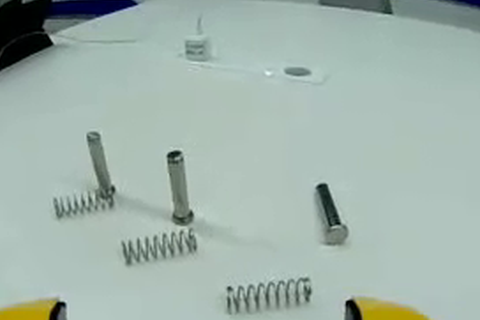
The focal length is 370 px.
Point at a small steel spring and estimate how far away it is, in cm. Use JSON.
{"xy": [168, 244], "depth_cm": 25.1}
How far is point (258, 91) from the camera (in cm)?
48.4
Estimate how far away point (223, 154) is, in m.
0.36
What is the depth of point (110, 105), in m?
0.47
